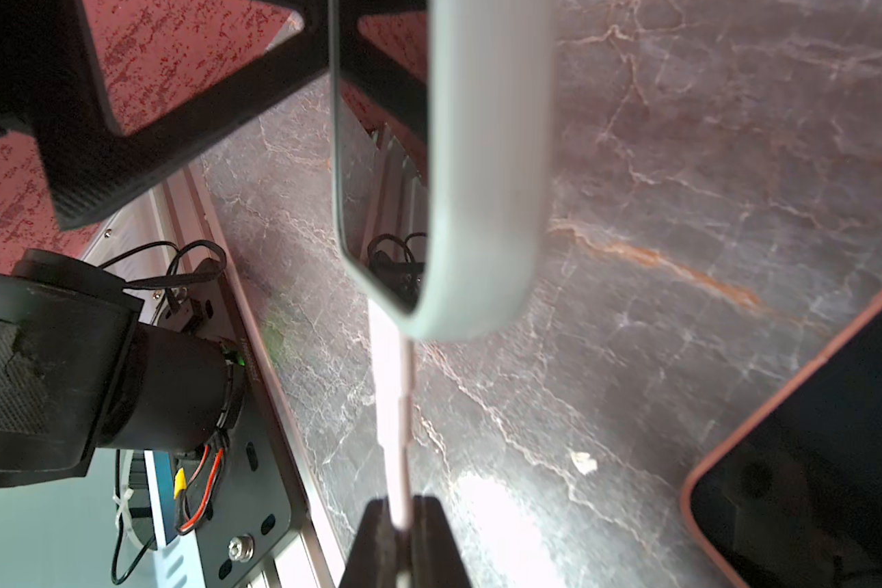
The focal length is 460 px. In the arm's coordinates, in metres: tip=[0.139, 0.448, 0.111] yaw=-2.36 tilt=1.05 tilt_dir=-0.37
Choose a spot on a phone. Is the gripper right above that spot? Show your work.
Phone: at (873, 509)
Spot straight below the gripper: (558, 519)
Error right in the image ≈ 0.085 m
Error up in the image ≈ 0.003 m
Image right, in the arm's axes = (cos(yaw), sin(yaw)) = (cos(-2.36), sin(-2.36)) = (-0.710, -0.704)
Image up, in the arm's axes = (-sin(yaw), cos(yaw)) = (0.704, -0.710)
Move = error right × image right + error up × image up = 0.085 × (-0.710, -0.704) + 0.003 × (0.704, -0.710) = (-0.058, -0.062) m
Target = tip + move = (0.139, 0.448) + (-0.058, -0.062) = (0.081, 0.386) m
Length of the move = √((-0.058)² + (-0.062)²) = 0.085 m
Lined up (within 0.02 m)? 0.085 ≥ 0.02, so no
